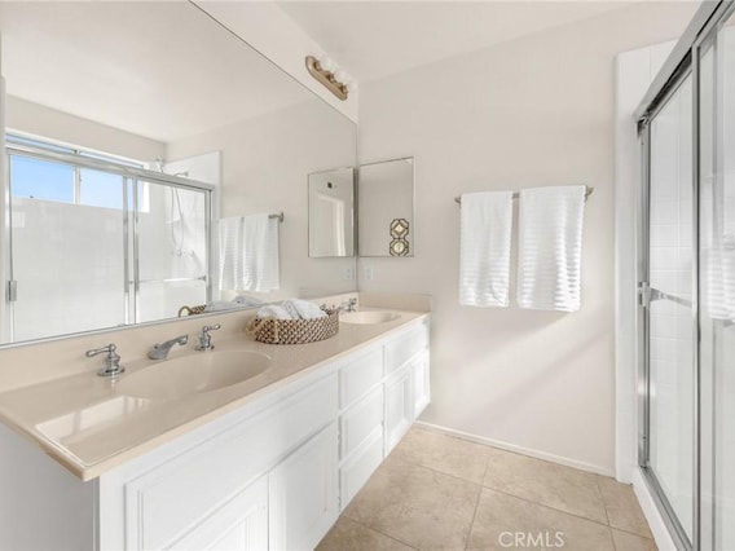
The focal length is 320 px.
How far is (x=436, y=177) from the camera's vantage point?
2.10m

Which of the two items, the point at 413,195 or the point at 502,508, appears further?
the point at 413,195

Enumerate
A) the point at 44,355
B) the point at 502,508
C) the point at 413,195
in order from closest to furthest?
1. the point at 44,355
2. the point at 502,508
3. the point at 413,195

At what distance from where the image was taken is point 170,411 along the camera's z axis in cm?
67

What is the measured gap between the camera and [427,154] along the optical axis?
2.12m

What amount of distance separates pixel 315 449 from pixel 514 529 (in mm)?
998

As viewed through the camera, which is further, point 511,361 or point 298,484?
point 511,361

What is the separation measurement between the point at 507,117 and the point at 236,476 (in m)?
2.12

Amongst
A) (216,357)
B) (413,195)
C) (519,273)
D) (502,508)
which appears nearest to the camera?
(216,357)

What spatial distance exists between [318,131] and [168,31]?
0.93 metres

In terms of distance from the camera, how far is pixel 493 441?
1997 mm

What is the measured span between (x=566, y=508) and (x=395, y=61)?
258 centimetres

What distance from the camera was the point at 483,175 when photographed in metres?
1.97

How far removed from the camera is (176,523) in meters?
0.64

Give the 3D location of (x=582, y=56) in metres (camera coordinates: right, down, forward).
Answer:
(1.11, -1.14, 1.76)

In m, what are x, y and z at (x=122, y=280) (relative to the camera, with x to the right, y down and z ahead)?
(-0.80, 0.01, 1.01)

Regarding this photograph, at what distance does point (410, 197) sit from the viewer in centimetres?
216

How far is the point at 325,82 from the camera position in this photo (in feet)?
6.50

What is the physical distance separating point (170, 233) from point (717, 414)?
6.34ft

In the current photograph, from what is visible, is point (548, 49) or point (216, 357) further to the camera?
point (548, 49)

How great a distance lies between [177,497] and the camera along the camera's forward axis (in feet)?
2.11

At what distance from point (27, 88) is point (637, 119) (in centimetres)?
230

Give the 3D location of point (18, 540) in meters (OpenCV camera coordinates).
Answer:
(-0.81, 0.61, 0.70)
